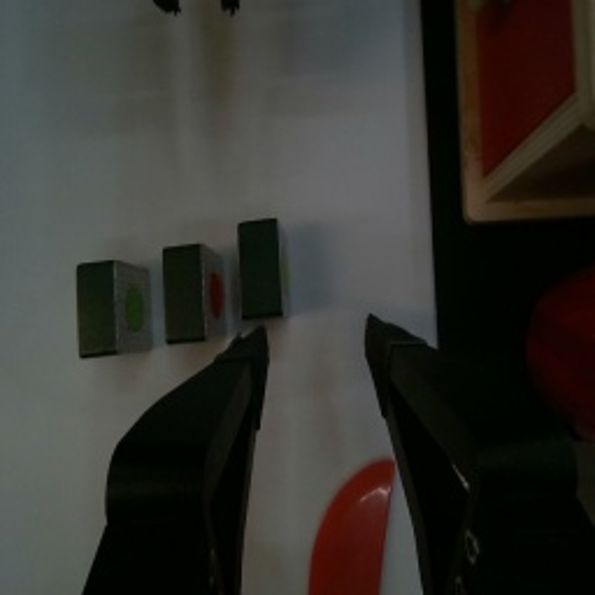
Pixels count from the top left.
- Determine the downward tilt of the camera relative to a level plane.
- ~85°
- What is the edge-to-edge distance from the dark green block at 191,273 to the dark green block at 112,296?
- ~0.9 in
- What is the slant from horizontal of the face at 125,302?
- ~87°
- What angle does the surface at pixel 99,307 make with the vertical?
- ~89°
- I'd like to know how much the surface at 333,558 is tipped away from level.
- ~2°
